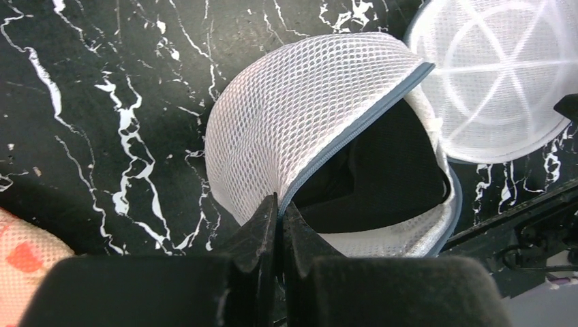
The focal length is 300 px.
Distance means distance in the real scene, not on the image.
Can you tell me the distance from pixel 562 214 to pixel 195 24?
19.72 inches

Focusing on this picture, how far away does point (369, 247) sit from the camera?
0.656 feet

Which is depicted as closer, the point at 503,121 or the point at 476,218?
the point at 503,121

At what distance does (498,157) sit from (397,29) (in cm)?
14.5

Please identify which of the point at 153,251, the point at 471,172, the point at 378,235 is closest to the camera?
the point at 378,235

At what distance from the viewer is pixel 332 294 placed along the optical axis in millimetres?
31

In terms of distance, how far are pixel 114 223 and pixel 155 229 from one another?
3.3 centimetres

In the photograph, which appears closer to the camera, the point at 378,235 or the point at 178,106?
the point at 378,235

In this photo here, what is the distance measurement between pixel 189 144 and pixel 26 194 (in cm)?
12.8

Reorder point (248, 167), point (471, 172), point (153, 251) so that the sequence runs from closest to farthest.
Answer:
point (248, 167) < point (153, 251) < point (471, 172)

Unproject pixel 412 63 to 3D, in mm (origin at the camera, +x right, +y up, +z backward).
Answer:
(67, 54, -153)

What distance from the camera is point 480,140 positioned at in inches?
9.75

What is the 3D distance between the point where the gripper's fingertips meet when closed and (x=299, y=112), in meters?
0.047

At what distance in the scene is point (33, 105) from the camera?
0.213 m

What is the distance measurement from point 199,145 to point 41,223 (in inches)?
5.49

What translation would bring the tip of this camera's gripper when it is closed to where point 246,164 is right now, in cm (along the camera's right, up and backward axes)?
(-1.8, 2.0, -1.1)

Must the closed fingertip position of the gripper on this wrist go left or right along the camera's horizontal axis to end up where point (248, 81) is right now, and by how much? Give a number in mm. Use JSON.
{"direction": "left", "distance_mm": 19}

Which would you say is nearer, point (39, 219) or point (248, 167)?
point (248, 167)

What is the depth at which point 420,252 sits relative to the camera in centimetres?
18.5

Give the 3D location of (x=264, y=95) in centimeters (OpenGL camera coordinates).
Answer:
(-1.1, 3.9, -16.3)

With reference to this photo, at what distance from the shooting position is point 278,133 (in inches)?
5.71

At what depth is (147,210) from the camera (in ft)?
0.831

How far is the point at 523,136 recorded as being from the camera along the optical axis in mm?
246

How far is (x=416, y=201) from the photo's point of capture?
21.1 cm

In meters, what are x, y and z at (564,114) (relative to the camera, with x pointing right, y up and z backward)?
(0.192, 0.035, -0.200)

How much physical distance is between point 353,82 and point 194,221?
0.190 m

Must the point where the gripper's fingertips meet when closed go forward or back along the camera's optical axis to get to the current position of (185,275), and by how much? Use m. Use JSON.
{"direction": "back", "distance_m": 0.117}
